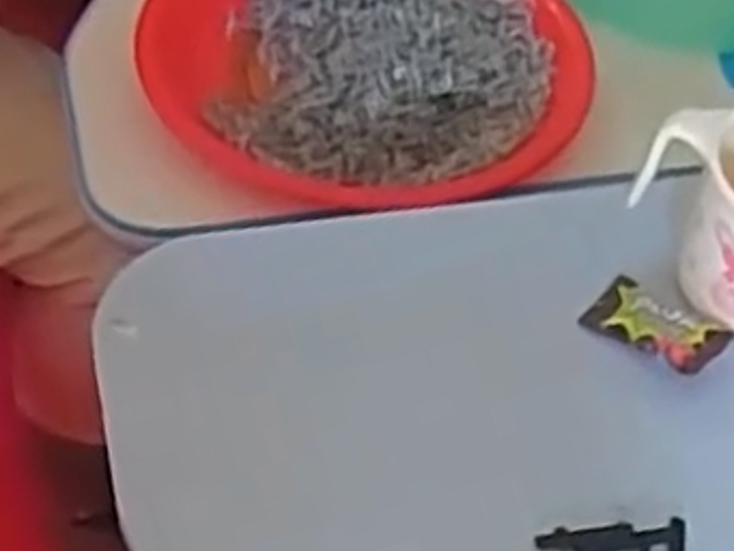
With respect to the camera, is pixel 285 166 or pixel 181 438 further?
pixel 285 166

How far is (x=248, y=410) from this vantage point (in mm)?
511

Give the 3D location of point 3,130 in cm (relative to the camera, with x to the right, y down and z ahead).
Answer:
(-24.0, -9.5, 93.1)

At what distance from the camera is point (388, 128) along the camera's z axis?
0.69 metres

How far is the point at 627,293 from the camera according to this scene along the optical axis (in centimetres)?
55.6

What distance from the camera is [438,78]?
0.71 metres

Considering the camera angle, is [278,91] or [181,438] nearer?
[181,438]

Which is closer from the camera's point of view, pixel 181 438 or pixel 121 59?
pixel 181 438

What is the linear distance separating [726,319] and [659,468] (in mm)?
71

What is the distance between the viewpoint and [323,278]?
543mm

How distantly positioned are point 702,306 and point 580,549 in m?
0.12

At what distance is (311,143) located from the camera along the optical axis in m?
0.69

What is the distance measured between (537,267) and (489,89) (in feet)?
0.63

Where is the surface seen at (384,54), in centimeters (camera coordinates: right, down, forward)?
(0.9, -11.3, 72.1)

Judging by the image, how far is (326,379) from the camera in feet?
1.69

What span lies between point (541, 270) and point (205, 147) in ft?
0.69

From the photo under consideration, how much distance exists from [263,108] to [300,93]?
0.072 ft

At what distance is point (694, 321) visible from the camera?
1.757ft

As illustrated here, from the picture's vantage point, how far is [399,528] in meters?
0.49

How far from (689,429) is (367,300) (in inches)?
5.27

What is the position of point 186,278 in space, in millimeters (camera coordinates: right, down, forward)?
(-70, 2, 539)
